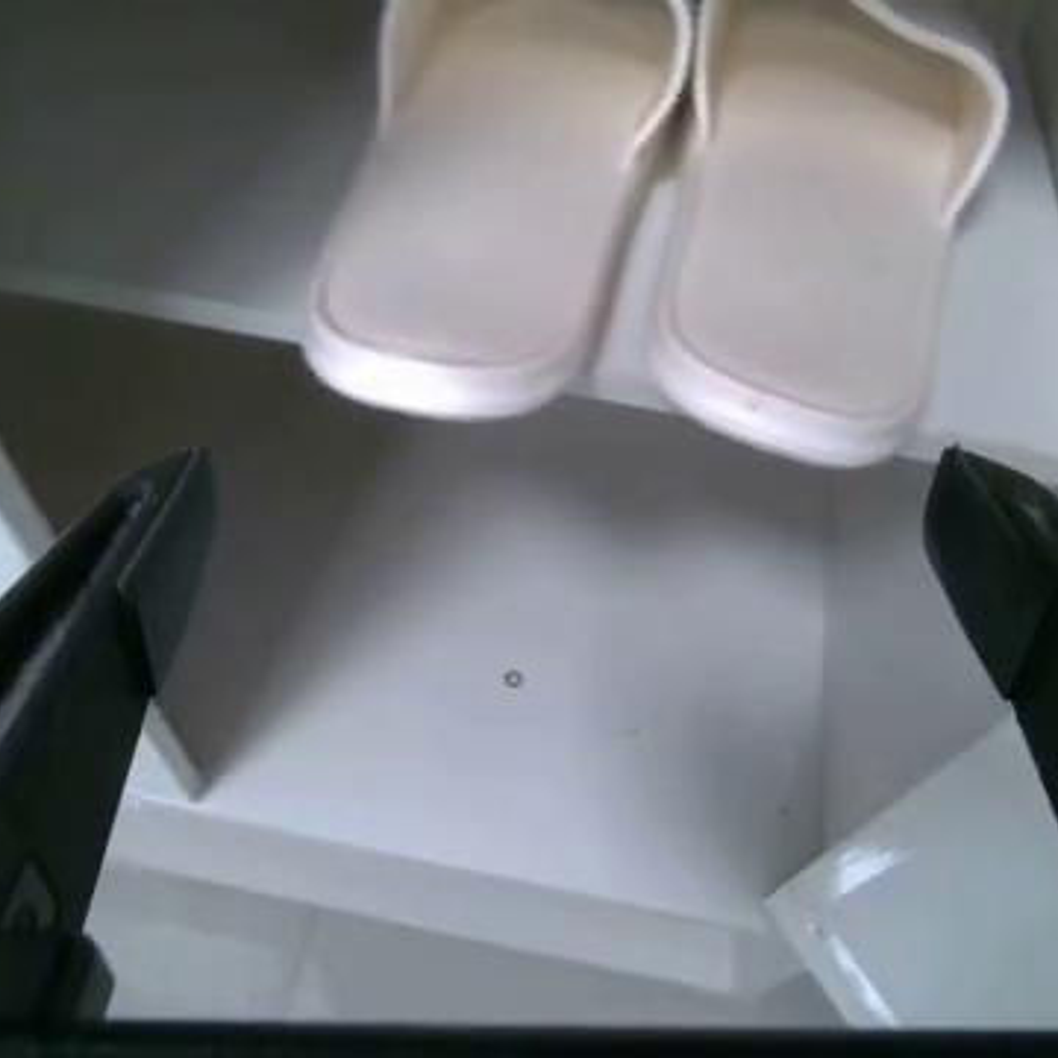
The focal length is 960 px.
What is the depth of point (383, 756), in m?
0.424
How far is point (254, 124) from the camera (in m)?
0.314
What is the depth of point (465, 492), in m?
0.491
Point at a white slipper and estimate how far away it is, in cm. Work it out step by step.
Pixel: (533, 86)
Endpoints: (365, 163), (631, 228)
Apparent size = √((631 − 365)² + (228 − 163)²) = 274 px
Real size ≈ 8.3 cm
Depth = focal length × real size / apparent size = 960 × 8.3 / 274 = 29.1 cm
